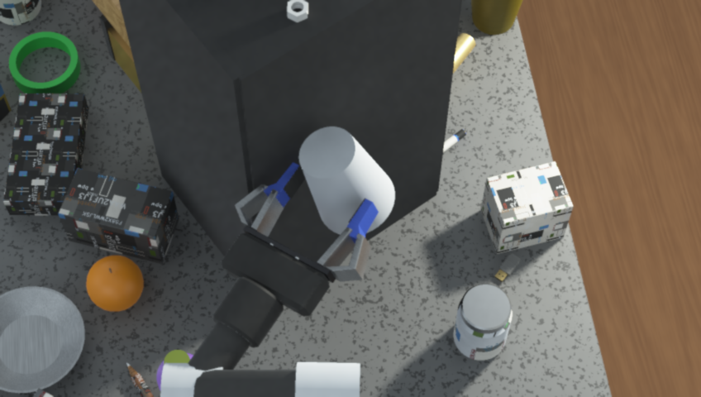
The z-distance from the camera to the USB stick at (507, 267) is 174cm.
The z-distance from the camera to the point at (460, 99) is 188cm.
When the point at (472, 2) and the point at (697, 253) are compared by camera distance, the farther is the point at (697, 253).
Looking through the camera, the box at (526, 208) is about 170cm away.
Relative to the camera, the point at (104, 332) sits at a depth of 171cm.
